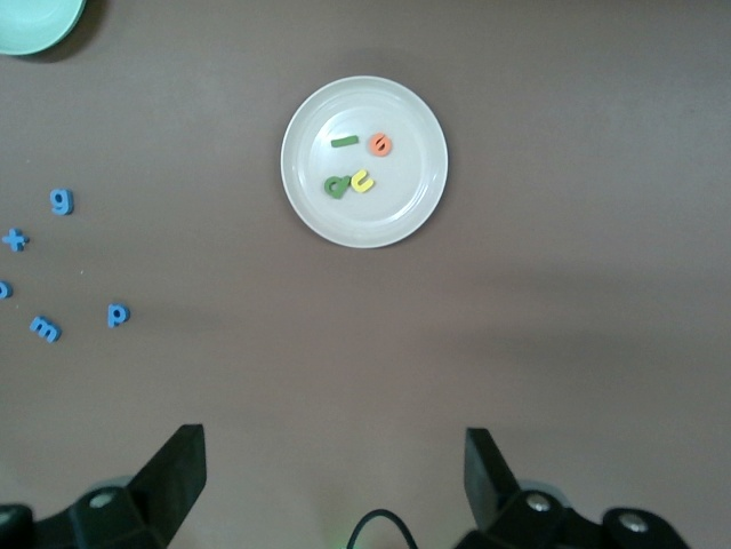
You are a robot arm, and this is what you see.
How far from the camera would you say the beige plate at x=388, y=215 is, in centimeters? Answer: 55.6 cm
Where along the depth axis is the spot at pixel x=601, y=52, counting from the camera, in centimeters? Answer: 50.3 cm
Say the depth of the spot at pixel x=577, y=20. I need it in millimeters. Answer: 497 mm
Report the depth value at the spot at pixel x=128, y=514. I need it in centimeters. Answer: 10.2 cm
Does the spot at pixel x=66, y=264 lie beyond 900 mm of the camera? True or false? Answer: False
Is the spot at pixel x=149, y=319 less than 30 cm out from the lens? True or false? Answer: False
